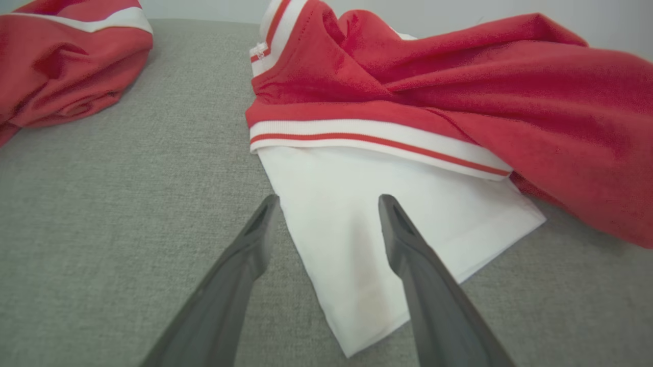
Q1. I'd like the distance from the camera to the gray worktop at [117, 214].
A: 9 cm
B: 12 cm
A1. B

Q2. I'd like the distance from the camera to the spot at pixel [424, 333].
A: 6 cm
B: 3 cm
A2. A

Q3. I'd like the distance from the camera to the spot at pixel [55, 291].
A: 10 cm
B: 19 cm
A3. A

Q4. I'd like the distance from the camera to the spot at pixel [140, 68].
A: 11 cm
B: 19 cm
A4. B

